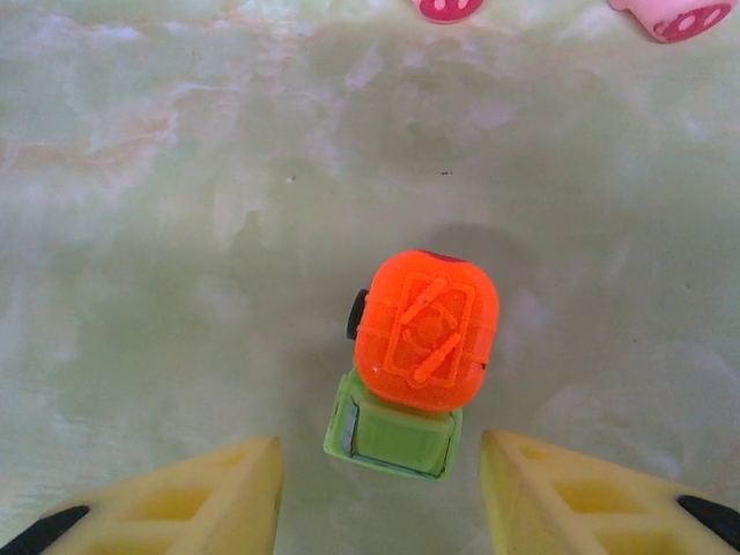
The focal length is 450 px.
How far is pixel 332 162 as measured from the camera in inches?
5.03

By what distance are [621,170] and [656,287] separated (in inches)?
1.26

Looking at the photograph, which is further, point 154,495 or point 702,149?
point 702,149

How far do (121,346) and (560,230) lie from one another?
0.12 metres

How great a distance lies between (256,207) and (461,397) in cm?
7.9

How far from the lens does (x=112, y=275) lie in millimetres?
128

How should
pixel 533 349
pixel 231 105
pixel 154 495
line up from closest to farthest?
pixel 154 495 → pixel 533 349 → pixel 231 105

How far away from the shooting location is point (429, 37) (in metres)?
0.13

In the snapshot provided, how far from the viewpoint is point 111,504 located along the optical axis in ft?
0.20

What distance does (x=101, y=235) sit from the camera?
0.429 ft

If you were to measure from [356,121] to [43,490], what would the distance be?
132 millimetres

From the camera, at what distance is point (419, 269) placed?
0.08 meters

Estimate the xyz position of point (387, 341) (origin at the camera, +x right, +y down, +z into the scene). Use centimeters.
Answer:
(0.3, 1.1, 8.1)

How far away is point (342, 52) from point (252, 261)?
0.07 metres

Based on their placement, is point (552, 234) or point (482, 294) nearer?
point (482, 294)

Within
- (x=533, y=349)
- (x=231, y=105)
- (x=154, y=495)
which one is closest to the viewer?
(x=154, y=495)

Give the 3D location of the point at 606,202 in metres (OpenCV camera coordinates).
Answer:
(0.061, -0.020, 0.118)

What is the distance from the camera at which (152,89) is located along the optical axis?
0.14 meters

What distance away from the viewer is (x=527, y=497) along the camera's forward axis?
0.07 metres

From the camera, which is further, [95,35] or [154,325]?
[95,35]

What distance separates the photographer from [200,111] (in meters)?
0.14

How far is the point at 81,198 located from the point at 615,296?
153 millimetres

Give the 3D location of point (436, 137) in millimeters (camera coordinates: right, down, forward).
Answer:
(18, -40, 126)
